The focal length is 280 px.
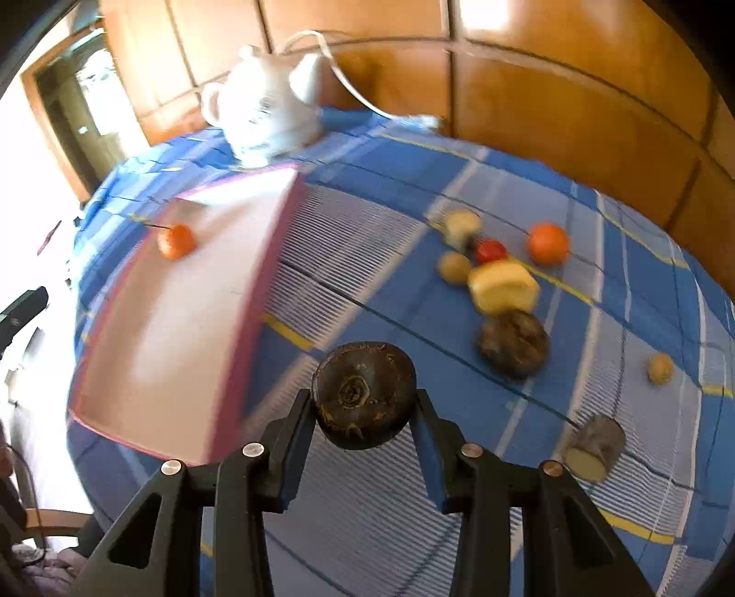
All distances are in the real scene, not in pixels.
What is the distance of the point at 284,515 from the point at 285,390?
0.078m

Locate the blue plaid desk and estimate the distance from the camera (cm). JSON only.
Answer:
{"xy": [368, 256], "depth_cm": 22.4}

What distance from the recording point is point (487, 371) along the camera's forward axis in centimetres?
16.3

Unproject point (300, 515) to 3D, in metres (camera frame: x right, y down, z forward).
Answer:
(-0.034, 0.107, 0.125)

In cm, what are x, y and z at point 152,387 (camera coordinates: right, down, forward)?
(-16.7, 5.4, 17.5)

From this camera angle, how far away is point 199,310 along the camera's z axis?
210 millimetres

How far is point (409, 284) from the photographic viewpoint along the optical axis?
0.206 m

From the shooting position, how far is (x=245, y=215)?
0.273m

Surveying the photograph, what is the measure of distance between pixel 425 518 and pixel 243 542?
114 millimetres

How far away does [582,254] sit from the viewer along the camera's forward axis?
0.666ft

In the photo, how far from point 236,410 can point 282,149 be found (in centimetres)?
35.7

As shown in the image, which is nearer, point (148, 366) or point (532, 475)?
point (532, 475)

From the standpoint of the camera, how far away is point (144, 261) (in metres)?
0.247

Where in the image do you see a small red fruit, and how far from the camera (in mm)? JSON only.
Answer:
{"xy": [490, 250], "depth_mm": 193}

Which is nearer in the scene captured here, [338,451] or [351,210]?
[338,451]

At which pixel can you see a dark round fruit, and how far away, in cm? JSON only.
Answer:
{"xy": [363, 395], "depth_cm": 10.1}

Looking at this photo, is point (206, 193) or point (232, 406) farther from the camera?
point (206, 193)

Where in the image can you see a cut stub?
(593,448)

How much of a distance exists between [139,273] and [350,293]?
0.247 meters

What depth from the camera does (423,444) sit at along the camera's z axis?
0.290ft

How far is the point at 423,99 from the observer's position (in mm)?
333
